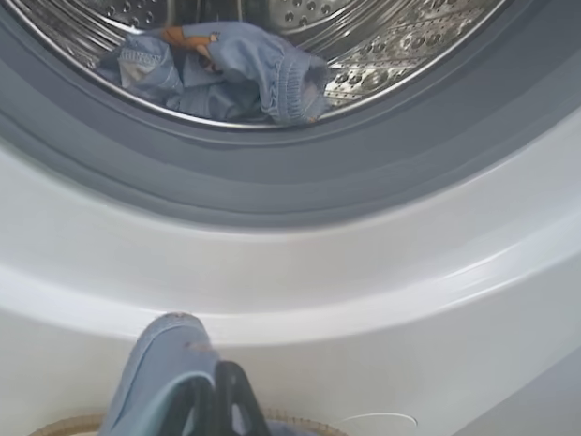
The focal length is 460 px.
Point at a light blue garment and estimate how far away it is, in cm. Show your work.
Location: (253, 79)
Edge pixels: (211, 118), (217, 22)
Apparent size = sqrt((217 - 211)^2 + (118 - 22)^2) = 96 px
Real size ≈ 5.2 cm
Depth = focal length * real size / apparent size = 460 * 5.2 / 96 = 24.9 cm
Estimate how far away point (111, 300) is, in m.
0.26
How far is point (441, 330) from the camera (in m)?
0.30
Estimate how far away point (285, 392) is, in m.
0.34
